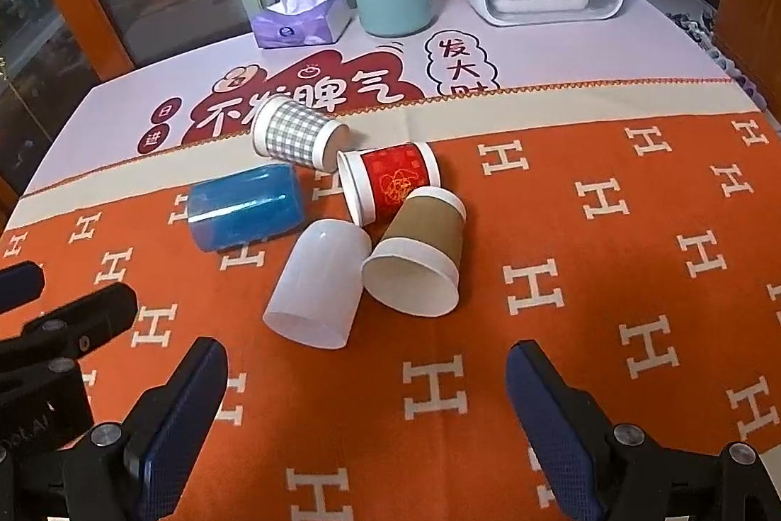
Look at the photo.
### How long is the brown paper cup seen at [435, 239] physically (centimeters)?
Best guess, 10.1 centimeters.

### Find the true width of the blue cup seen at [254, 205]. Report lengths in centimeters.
About 6.7 centimeters, judging by the image.

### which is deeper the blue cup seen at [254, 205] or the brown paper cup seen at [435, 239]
I think the blue cup.

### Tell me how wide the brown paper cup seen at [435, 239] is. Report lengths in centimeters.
Around 6.2 centimeters, I'd say.

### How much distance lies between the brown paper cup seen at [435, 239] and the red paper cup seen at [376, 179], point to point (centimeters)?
They're about 8.2 centimeters apart.

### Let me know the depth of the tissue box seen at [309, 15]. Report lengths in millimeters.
I'd say 615 millimeters.

